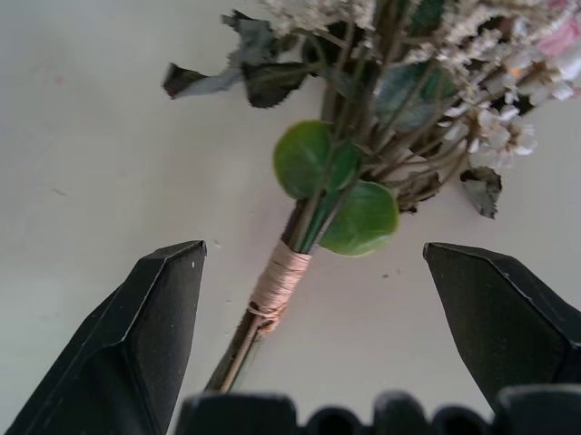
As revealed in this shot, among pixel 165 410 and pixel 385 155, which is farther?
pixel 385 155

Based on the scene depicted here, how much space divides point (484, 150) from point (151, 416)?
13.0 centimetres

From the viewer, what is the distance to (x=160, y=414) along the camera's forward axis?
0.068 m

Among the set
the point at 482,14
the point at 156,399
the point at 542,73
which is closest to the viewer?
the point at 156,399

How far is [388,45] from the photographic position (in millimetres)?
101

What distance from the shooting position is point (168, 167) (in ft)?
0.464

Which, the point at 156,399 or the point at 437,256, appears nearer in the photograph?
the point at 156,399

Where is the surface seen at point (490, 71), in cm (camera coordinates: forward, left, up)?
(10.6, -6.0, 4.3)

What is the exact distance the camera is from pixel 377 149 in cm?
11.1

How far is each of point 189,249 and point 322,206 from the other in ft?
0.140

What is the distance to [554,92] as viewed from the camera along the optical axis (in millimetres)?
116

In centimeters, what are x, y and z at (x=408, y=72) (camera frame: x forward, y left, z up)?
(10.1, -3.4, 4.1)

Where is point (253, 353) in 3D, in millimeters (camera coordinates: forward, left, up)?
(116, 11, -44)

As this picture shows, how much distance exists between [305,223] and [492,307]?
5.8 cm

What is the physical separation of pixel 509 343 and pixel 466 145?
2.95 inches

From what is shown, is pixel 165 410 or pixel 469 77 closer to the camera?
pixel 165 410

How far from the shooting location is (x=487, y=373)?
7.6 centimetres

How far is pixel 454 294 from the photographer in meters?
0.092

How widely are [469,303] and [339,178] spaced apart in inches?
1.96

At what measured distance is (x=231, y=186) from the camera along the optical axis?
14.0 centimetres

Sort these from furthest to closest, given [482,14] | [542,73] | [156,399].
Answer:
[542,73] → [482,14] → [156,399]

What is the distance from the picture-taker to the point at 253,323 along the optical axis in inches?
4.50

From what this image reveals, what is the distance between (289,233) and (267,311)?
0.026m
